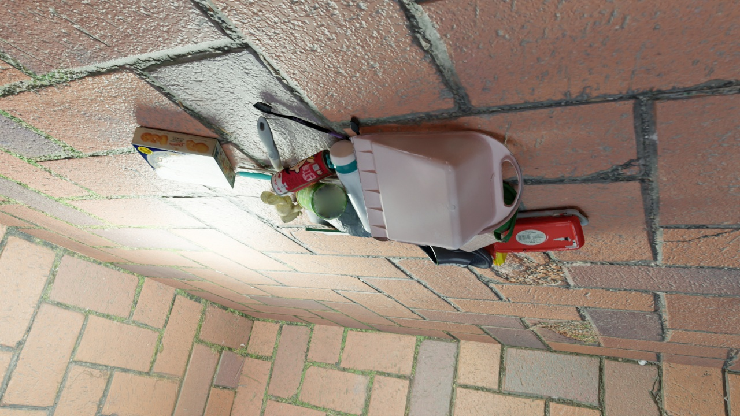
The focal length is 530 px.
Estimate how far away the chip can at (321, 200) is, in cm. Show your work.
Edge pixels: (296, 200), (348, 200)
Real size across the view ≈ 10.8 cm
Size in pixels = 348 - 296 = 52 px
Depth = focal length × real size / size in pixels = 530 × 10.8 / 52 = 110.1 cm
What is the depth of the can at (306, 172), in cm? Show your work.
Edge pixels: (272, 188), (330, 161)
Real size across the view ≈ 12.8 cm
Size in pixels = √((330 - 272)² + (188 - 161)²) = 64 px
Depth = focal length × real size / size in pixels = 530 × 12.8 / 64 = 106.0 cm
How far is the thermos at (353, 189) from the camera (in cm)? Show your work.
Edge pixels: (348, 139), (367, 231)
Real size across the view ≈ 18.8 cm
Size in pixels = √((367 - 348)² + (231 - 139)²) = 94 px
Depth = focal length × real size / size in pixels = 530 × 18.8 / 94 = 106.0 cm
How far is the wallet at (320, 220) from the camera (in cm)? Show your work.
Edge pixels: (304, 209), (334, 228)
Real size across the view ≈ 9.0 cm
Size in pixels = √((334 - 304)² + (228 - 209)²) = 36 px
Depth = focal length × real size / size in pixels = 530 × 9.0 / 36 = 132.5 cm
